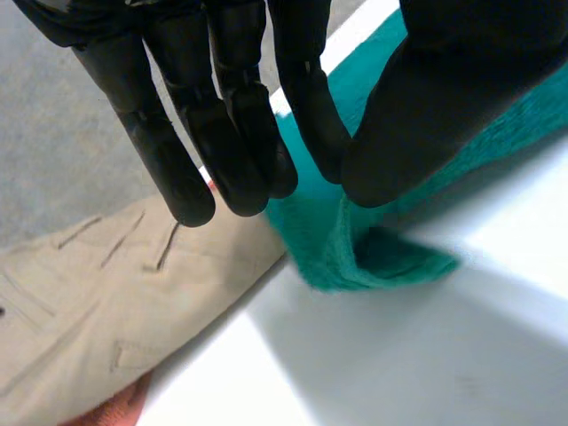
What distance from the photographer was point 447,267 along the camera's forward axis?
0.470 ft

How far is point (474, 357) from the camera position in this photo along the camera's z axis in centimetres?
11.5

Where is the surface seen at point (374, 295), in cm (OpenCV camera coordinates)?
(4.1, 3.6, 15.8)

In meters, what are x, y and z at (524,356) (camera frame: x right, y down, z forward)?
(0.074, 0.043, 0.106)

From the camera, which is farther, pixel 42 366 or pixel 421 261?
pixel 42 366

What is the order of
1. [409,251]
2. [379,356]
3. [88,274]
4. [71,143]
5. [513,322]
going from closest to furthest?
1. [513,322]
2. [379,356]
3. [409,251]
4. [88,274]
5. [71,143]

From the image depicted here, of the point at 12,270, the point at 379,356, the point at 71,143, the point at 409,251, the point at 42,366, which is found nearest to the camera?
the point at 379,356

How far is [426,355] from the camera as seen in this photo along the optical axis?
0.410ft

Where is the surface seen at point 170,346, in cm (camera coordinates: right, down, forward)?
(-6.5, 7.5, 19.9)

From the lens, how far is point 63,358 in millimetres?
190

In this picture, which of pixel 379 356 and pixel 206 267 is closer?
pixel 379 356

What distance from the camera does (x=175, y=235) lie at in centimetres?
21.4

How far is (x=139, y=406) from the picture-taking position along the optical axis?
0.21 metres

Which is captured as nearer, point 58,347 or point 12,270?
point 58,347

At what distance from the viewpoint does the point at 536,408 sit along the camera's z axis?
3.81 inches

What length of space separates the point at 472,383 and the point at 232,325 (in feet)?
0.45

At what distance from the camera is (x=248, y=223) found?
0.20 metres

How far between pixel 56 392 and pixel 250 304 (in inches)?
4.37

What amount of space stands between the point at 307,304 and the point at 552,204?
11.5 centimetres

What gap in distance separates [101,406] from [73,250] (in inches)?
6.47

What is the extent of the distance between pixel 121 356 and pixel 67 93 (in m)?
0.49

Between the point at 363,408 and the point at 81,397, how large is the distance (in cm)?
15.3

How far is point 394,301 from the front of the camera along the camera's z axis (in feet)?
0.49
